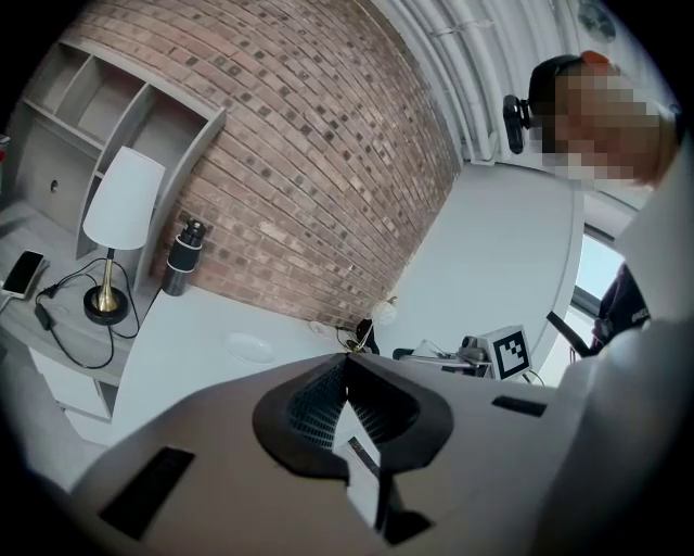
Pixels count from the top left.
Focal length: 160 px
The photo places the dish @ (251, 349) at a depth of 46.6 cm.
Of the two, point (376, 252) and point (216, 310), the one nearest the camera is point (216, 310).
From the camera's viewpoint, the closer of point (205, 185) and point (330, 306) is point (205, 185).
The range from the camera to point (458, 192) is 124.7 cm.
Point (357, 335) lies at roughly 112.1 cm from the camera.
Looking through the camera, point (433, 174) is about 105.0 cm away.
